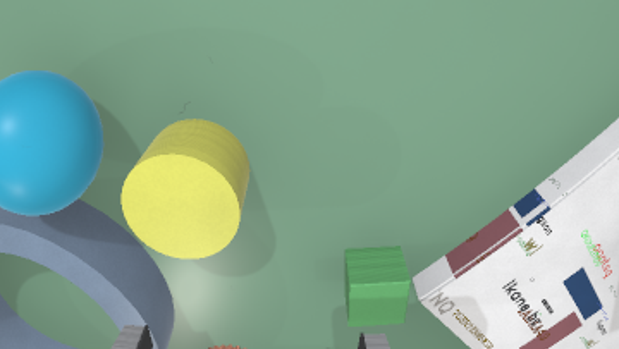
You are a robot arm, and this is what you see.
Input: The point at x=329, y=305 is how far from the camera?
Output: Approx. 15.6 cm.
Input: closest to cam between the cylinder near x=188, y=189 and the book near x=587, y=214?
Output: The cylinder.
Input: Does the gap between the lens and the ball near x=35, y=143 exceed 5.3 cm? Reply YES or NO.
Output: YES.
Input: Please identify which of the point at x=270, y=282 and the block near x=375, y=286 is nearest the camera.
Output: The block near x=375, y=286.
Input: How far from the camera would you say the point at x=528, y=61 is?
Output: Approx. 11.4 cm.
Input: Which is closer to the camera if you compare the point at x=442, y=284 and the point at x=124, y=54?
Output: The point at x=124, y=54.
